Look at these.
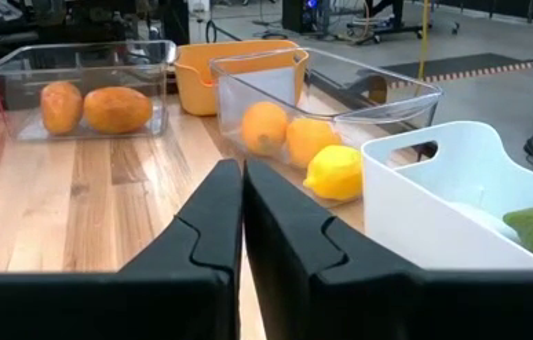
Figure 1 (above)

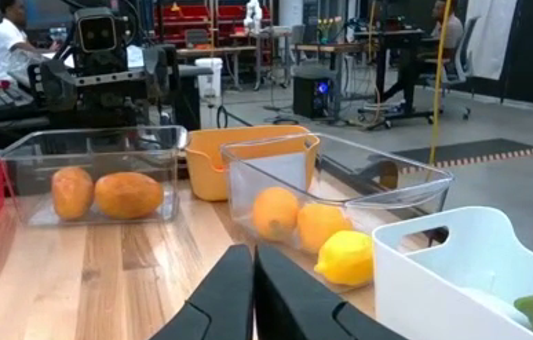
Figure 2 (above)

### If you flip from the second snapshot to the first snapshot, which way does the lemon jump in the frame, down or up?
Up.

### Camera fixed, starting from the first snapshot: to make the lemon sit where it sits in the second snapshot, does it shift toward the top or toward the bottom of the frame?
Toward the bottom.

